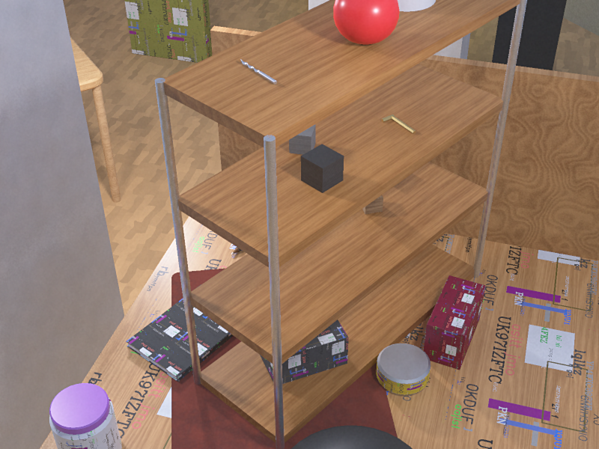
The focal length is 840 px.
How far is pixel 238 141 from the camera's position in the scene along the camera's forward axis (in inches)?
70.99

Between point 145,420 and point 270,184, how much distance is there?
0.538m

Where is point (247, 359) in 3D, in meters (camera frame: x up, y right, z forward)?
(-0.220, -0.085, 1.371)

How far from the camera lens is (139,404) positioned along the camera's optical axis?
1.324 meters

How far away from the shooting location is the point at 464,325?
1.340 meters

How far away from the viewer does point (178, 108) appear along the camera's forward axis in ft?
10.560

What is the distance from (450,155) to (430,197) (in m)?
0.286

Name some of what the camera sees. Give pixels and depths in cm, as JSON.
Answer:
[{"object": "jar", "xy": [84, 419], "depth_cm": 116.2}, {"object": "box", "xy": [454, 322], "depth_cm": 134.5}]

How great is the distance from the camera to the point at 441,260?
1556 mm

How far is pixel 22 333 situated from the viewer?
1656mm

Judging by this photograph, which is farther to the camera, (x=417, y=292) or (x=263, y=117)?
(x=417, y=292)

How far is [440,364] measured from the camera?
1383 mm

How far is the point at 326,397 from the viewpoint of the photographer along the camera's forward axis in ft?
4.295

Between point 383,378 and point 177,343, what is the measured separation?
0.346 metres

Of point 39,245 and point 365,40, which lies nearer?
point 365,40

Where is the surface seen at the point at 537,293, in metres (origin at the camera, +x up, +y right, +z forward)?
(-0.124, 0.427, 1.511)

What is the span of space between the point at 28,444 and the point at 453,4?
1.241 meters

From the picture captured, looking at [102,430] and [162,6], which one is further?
[162,6]
